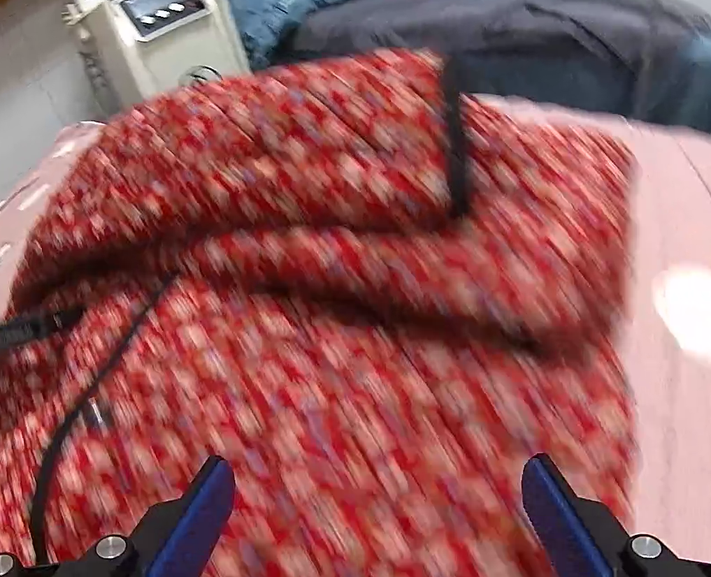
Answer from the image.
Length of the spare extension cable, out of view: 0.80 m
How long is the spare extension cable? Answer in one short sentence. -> The spare extension cable is 0.80 m long.
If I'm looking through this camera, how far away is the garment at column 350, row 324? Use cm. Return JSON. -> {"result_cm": 20}
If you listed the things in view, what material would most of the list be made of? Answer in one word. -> Fabric
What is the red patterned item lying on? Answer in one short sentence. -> It is lying on a pink surface.
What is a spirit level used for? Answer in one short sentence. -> A spirit level is used to check whether a surface is level or upright.
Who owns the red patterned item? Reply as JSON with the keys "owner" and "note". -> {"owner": null, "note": "The photo can't show who owns it."}
